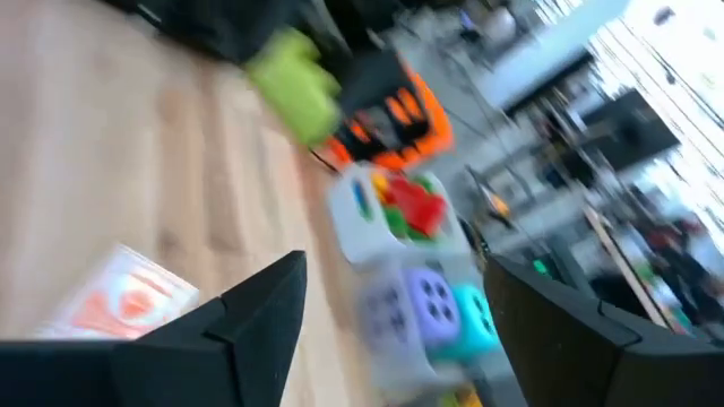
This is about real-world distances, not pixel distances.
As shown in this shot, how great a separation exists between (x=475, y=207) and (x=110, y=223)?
3.377m

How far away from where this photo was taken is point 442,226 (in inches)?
22.76

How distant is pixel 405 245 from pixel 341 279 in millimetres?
89

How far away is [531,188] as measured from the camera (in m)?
3.477

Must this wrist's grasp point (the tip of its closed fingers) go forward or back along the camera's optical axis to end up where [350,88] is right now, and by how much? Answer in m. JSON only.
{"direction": "forward", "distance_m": 0.047}

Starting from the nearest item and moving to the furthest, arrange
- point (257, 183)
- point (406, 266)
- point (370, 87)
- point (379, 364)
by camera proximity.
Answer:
1. point (370, 87)
2. point (379, 364)
3. point (257, 183)
4. point (406, 266)

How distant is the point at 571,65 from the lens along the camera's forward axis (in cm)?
368.1

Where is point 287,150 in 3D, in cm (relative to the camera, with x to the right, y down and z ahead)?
(-10.1, -7.3, 49.6)

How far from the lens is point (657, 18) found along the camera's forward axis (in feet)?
10.533

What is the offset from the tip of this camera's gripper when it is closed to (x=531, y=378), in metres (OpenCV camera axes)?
(0.027, 0.021, -0.027)

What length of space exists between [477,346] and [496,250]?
3.076 m

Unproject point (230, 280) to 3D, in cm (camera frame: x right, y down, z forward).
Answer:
(-12.2, 7.0, 33.7)

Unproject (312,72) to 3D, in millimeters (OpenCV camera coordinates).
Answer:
(-18, -46, 129)

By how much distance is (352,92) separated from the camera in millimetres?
157

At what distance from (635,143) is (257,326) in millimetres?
3424

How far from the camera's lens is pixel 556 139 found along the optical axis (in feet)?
11.112

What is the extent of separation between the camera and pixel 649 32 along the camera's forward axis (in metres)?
3.246

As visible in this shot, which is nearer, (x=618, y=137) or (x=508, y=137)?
(x=618, y=137)

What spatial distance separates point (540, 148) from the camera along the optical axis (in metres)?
3.487

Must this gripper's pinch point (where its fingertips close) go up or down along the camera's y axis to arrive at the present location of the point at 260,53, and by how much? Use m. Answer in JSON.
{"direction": "up", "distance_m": 0.066}

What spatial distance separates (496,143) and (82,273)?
4219 millimetres

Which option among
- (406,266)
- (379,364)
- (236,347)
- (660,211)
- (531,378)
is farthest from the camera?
(660,211)

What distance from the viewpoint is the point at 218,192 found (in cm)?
37.9

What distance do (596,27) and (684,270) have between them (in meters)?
2.358

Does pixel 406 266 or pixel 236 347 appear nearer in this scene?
pixel 236 347

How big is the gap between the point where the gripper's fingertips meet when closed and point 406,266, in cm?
35.7

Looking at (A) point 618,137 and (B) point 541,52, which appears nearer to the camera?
(A) point 618,137
